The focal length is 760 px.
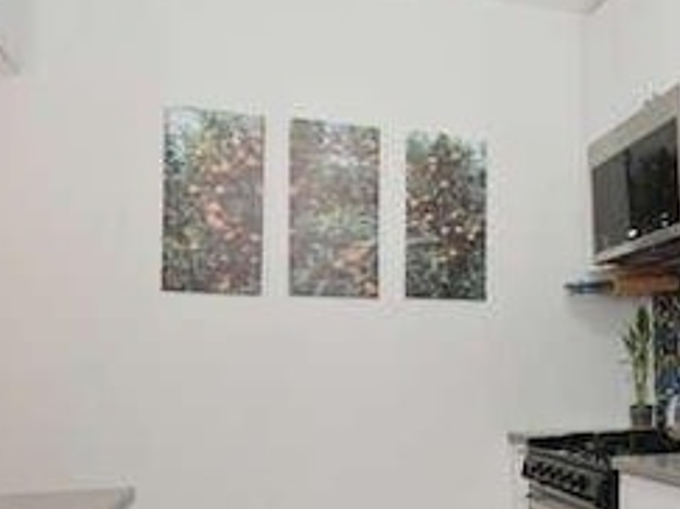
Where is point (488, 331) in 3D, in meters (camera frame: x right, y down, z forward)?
(0.58, 0.30, 2.86)

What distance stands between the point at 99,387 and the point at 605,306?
1853mm

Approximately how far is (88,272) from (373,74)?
1198 mm

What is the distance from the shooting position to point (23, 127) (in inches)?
108

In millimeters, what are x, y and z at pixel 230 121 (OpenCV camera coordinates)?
(-336, -436, 2836)

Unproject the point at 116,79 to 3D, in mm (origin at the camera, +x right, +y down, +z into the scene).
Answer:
(-682, -545, 2809)

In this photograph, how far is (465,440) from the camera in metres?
2.78

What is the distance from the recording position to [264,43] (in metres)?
2.91

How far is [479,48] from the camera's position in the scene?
9.86 feet

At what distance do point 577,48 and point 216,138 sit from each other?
1443 mm

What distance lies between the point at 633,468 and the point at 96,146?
198cm

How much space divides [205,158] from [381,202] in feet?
2.00

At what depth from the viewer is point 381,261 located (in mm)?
2853

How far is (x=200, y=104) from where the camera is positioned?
283cm

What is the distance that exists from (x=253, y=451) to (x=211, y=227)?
0.78 m

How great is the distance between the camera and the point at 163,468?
2646 millimetres

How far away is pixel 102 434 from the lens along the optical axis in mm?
2635

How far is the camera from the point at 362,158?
9.47ft
